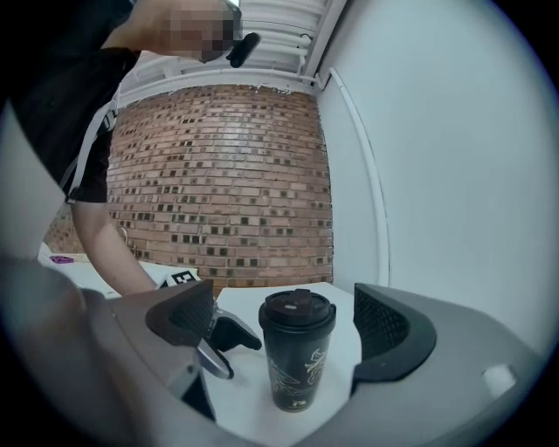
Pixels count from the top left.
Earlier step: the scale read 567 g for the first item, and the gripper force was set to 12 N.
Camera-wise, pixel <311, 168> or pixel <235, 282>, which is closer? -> Pixel <235, 282>, it seems.
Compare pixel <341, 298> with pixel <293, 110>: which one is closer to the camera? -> Looks like pixel <341, 298>.
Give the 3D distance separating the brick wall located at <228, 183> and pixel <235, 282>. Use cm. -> My estimate is 58.6 cm.
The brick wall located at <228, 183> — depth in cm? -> About 76.0 cm.
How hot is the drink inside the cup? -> Can't tell from the photo.
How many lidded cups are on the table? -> There is one lidded cup on the table.
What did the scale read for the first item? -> The scale read 567 g for the first item.
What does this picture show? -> A gripper's jaws are open around a dark cup with a lid on a white table, with a person at the left and a brick wall behind.
